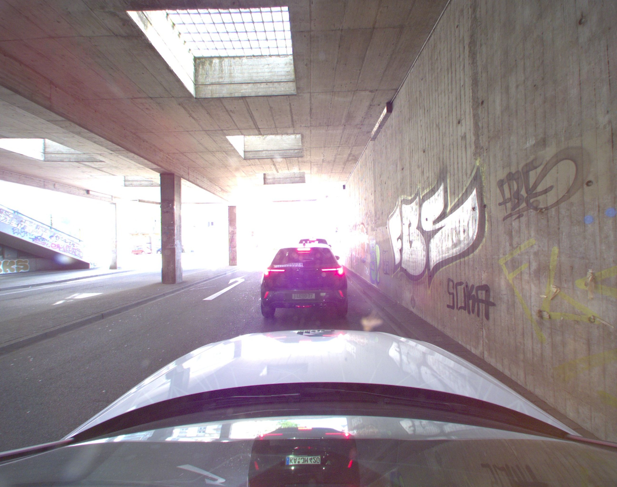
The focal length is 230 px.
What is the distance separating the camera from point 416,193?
445cm

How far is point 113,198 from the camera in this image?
15.5m

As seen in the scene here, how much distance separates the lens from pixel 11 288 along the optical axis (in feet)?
30.6

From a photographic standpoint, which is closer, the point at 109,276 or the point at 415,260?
the point at 415,260

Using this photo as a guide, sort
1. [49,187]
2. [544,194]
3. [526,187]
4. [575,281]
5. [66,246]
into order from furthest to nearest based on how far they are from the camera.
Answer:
[66,246] → [49,187] → [526,187] → [544,194] → [575,281]

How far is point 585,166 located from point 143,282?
12446 mm

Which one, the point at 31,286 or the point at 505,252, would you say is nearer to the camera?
the point at 505,252

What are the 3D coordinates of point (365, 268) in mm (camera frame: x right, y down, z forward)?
(2044, 1026, 9056)

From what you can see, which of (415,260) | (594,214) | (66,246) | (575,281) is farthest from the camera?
(66,246)

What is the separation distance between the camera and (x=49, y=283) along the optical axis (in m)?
10.7

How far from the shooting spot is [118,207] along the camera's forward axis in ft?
52.1

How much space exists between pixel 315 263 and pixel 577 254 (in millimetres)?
3417

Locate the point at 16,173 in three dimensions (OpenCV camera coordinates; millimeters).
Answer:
(-13313, -3051, 10355)

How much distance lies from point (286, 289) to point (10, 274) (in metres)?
18.3

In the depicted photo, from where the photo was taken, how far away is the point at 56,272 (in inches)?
537

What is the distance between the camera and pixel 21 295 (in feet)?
24.8

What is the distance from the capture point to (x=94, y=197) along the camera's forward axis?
14.1 metres

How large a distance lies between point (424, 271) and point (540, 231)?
2.21 meters

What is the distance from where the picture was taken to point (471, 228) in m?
2.95

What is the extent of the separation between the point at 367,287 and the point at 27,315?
26.8 ft

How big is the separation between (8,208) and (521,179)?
19478mm

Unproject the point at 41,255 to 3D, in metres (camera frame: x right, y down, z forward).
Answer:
(-16.53, 0.81, 14.05)

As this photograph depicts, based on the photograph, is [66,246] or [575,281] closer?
[575,281]
